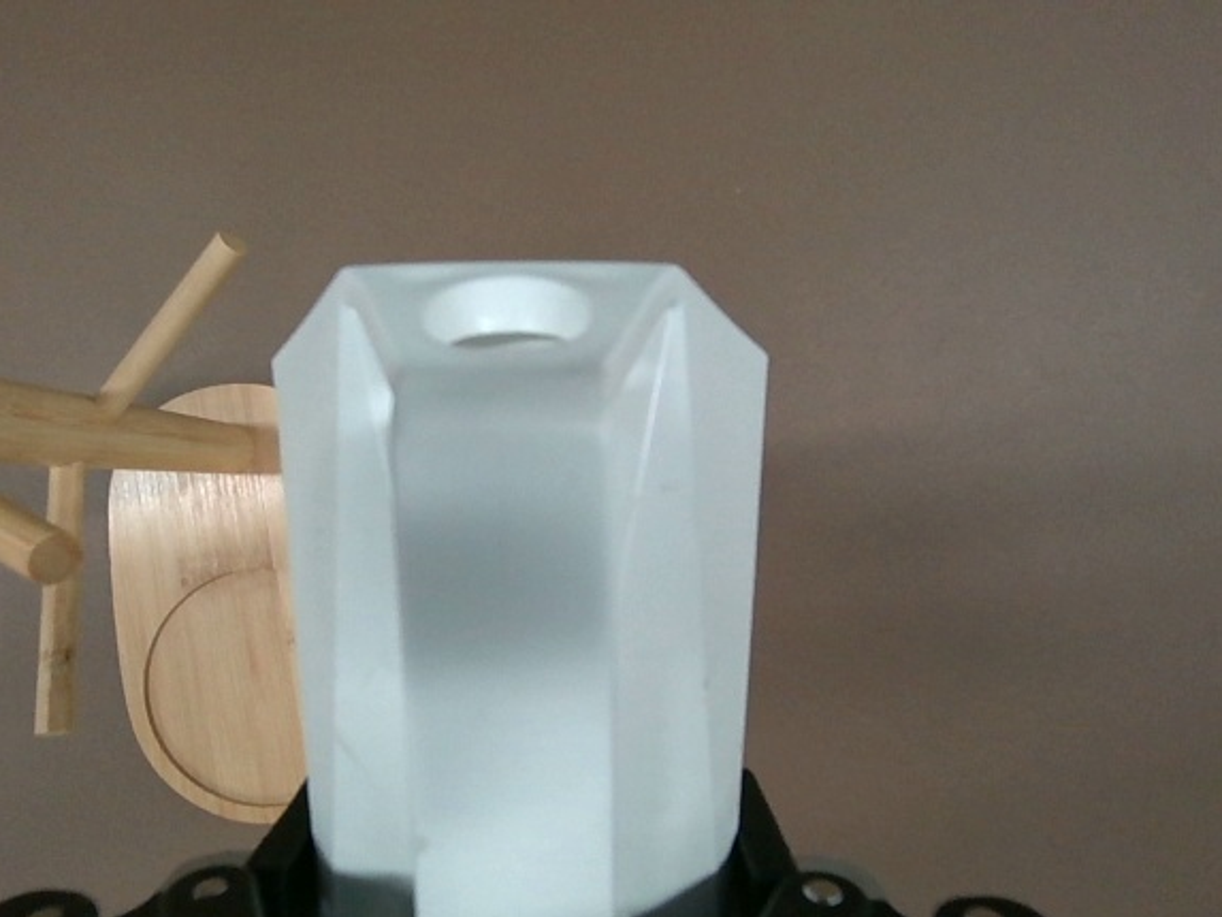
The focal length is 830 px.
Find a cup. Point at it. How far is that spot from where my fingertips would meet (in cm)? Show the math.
Where the fingertips would meet: at (532, 833), depth ≈ 16.4 cm
Cup: at (523, 619), depth ≈ 8.8 cm
Ahead = object depth - fingertip depth = 8.8 - 16.4 = -7.6 cm
Right of the fingertips ≈ 0.4 cm
Down from the fingertips ≈ -5.2 cm
Distance = √(ahead² + right² + down²) = √((-7.6)² + 0.4² + (-5.2)²) = 9.2 cm
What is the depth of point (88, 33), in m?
0.406
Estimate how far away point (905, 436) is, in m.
0.426
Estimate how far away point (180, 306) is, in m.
0.253
